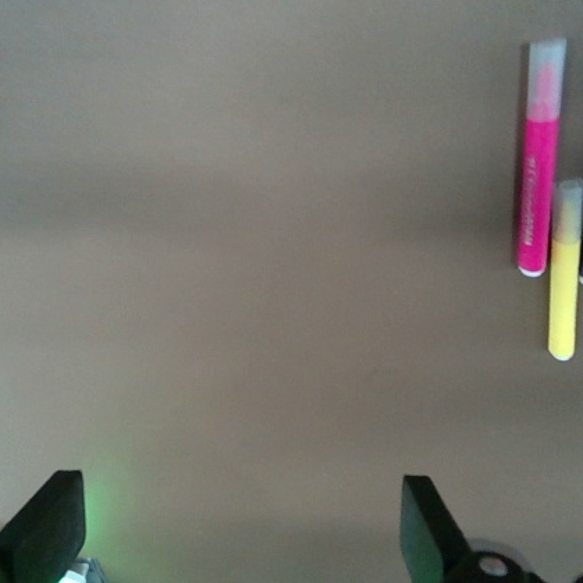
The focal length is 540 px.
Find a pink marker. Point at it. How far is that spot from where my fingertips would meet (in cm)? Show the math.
Where the fingertips would meet: pixel (242, 507), depth ≈ 16.4 cm
Pink marker: pixel (548, 53), depth ≈ 25.1 cm
Ahead = object depth - fingertip depth = 25.1 - 16.4 = 8.7 cm
Right of the fingertips ≈ 13.8 cm
Down from the fingertips ≈ -18.0 cm
Straight-line distance = √(ahead² + right² + down²) = √(8.7² + 13.8² + (-18.0)²) = 24.3 cm
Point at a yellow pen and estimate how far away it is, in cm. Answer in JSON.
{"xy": [568, 194], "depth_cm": 29.1}
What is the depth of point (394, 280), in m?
0.341
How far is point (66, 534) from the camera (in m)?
0.140
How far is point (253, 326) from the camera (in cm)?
37.1
